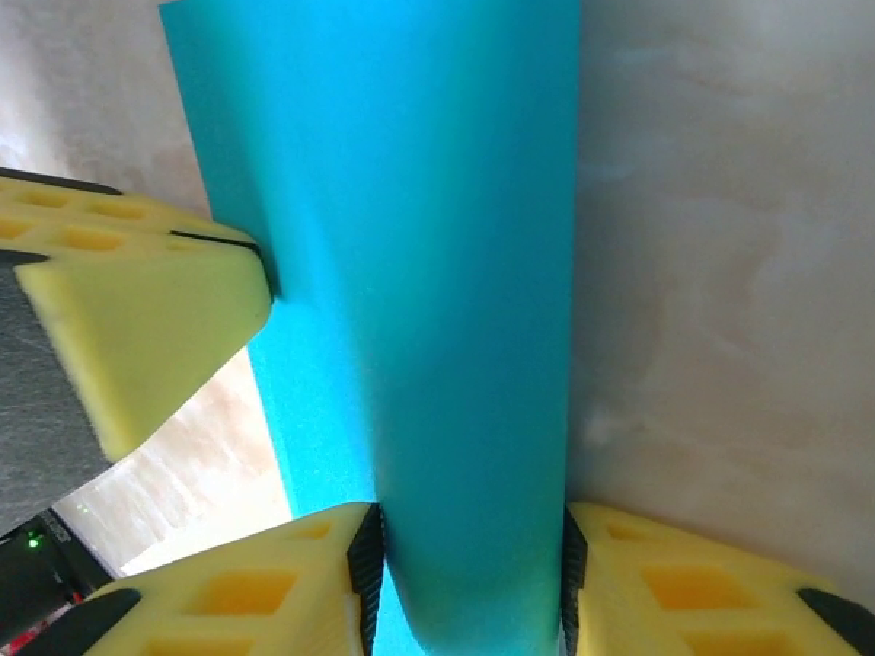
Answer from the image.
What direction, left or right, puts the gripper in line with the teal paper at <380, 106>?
Left.
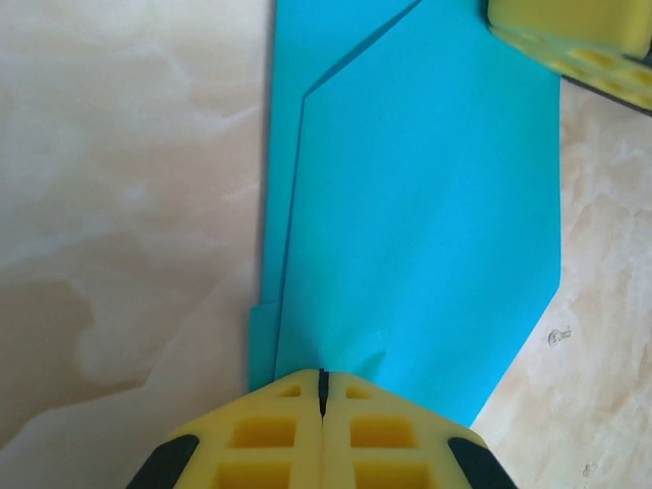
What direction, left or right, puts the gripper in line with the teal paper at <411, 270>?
Right.
